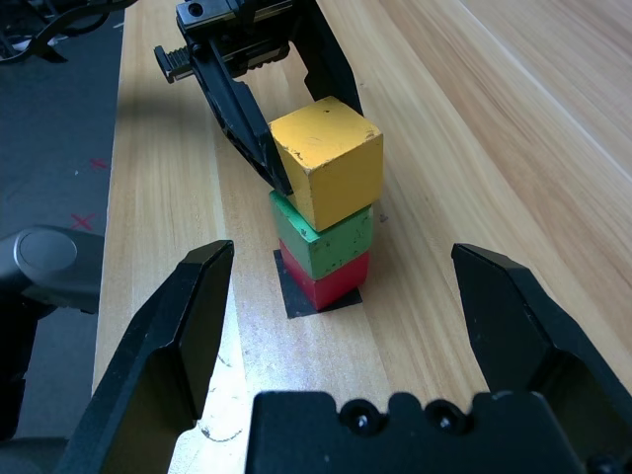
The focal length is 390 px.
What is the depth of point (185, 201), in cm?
31.0
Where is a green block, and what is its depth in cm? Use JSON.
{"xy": [321, 252], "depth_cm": 20.0}
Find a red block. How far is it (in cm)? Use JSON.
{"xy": [326, 290], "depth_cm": 23.4}
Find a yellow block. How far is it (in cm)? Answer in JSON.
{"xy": [330, 147], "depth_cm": 16.9}
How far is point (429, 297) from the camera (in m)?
0.248
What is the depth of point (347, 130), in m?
0.176
